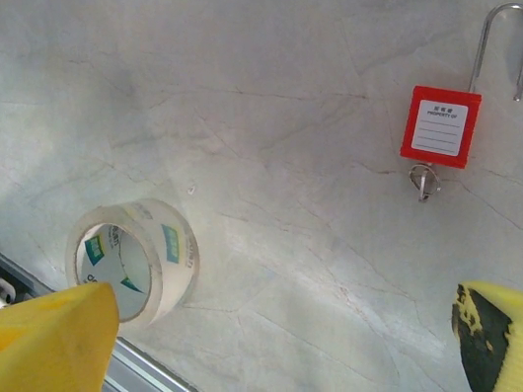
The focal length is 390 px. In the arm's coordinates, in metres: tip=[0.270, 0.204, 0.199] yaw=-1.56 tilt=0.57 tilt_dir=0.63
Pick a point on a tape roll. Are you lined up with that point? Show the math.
Tape roll: at (134, 259)
Where the gripper would land: (377, 205)
Error right in the picture ≈ -0.215 m
Error up in the picture ≈ -0.058 m
Picture right, in the arm's axes = (cos(yaw), sin(yaw)) = (cos(-1.56), sin(-1.56)) = (0.011, -1.000)
Picture up, in the arm's axes = (-sin(yaw), cos(yaw)) = (1.000, 0.011)
Move = error right × picture right + error up × picture up = -0.215 × (0.011, -1.000) + (-0.058) × (1.000, 0.011) = (-0.060, 0.214) m
Target = tip + move = (0.270, 0.204) + (-0.060, 0.214) = (0.210, 0.418) m
Distance to move = √((-0.060)² + 0.214²) = 0.222 m
Lined up (within 0.02 m)? 0.222 ≥ 0.02, so no
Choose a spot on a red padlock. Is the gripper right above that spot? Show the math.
Red padlock: at (441, 125)
Where the gripper would land: (377, 205)
Error right in the picture ≈ 0.041 m
Error up in the picture ≈ 0.052 m
Picture right, in the arm's axes = (cos(yaw), sin(yaw)) = (cos(-1.56), sin(-1.56)) = (0.011, -1.000)
Picture up, in the arm's axes = (-sin(yaw), cos(yaw)) = (1.000, 0.011)
Move = error right × picture right + error up × picture up = 0.041 × (0.011, -1.000) + 0.052 × (1.000, 0.011) = (0.052, -0.040) m
Target = tip + move = (0.270, 0.204) + (0.052, -0.040) = (0.322, 0.164) m
Distance to move = √(0.052² + (-0.040)²) = 0.066 m
Lined up (within 0.02 m)? 0.066 ≥ 0.02, so no
